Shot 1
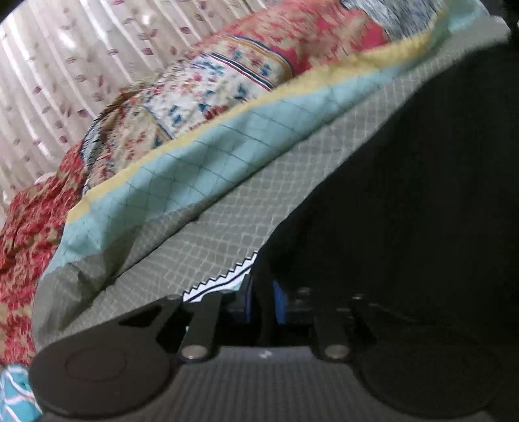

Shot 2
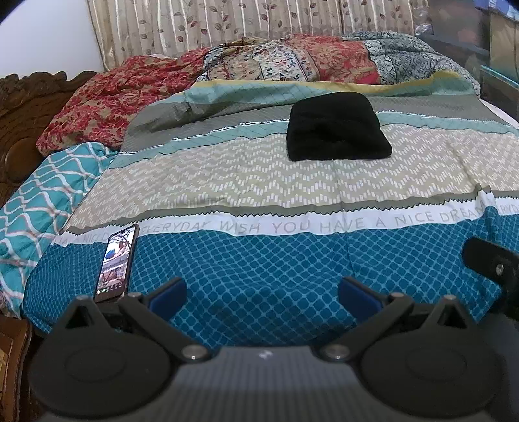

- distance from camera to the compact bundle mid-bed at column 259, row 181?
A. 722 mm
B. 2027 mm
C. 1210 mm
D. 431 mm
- D.
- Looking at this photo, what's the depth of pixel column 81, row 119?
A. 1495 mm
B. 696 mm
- B.
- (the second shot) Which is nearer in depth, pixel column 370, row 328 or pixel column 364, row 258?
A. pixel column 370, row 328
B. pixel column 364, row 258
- A.
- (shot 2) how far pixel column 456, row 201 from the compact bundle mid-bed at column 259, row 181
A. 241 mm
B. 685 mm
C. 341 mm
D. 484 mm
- C.
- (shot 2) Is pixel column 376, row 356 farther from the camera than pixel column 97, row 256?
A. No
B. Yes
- A.
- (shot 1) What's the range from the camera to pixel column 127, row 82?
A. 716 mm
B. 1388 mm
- A.
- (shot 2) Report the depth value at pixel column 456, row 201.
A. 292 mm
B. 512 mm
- A.
